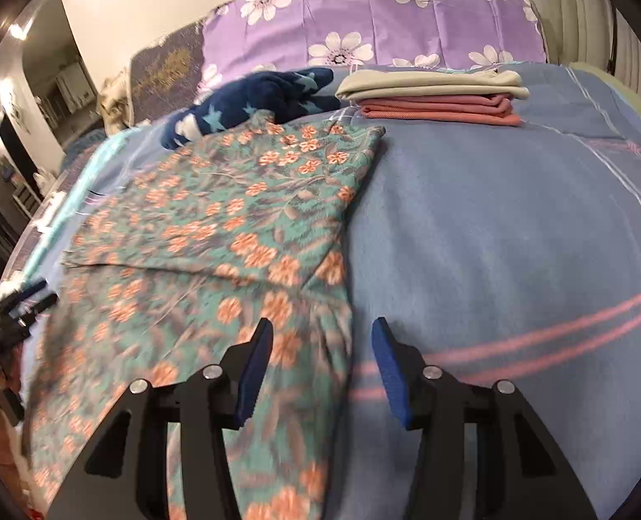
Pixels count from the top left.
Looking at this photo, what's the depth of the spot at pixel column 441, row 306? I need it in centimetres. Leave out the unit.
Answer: 11.9
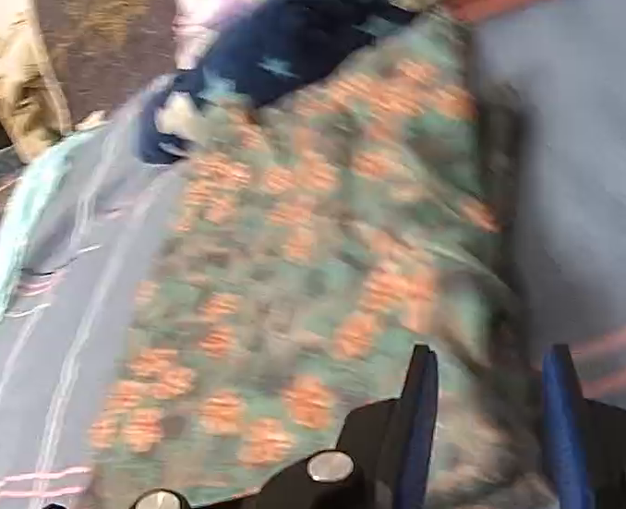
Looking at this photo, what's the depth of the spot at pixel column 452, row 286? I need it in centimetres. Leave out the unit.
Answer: 18.4
